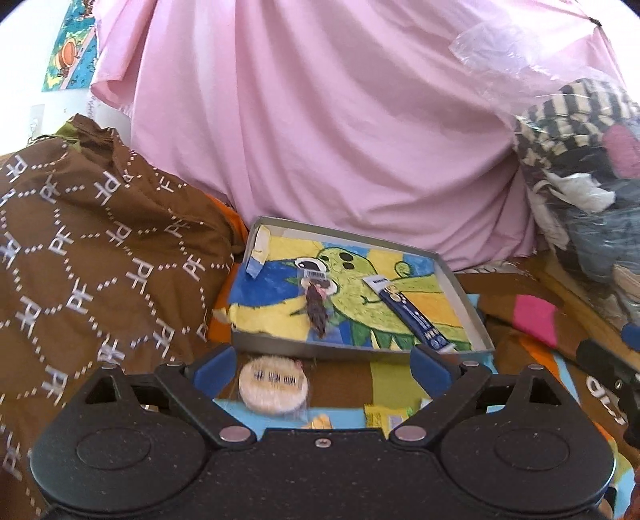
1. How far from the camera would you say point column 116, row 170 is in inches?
11.6
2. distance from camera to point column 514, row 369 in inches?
14.2
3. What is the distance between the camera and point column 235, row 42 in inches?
14.0
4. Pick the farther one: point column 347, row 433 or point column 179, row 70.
point column 179, row 70
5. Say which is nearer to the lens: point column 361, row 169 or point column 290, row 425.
point column 290, row 425
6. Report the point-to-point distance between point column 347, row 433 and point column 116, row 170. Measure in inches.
15.4
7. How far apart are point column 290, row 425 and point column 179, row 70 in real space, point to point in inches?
21.2
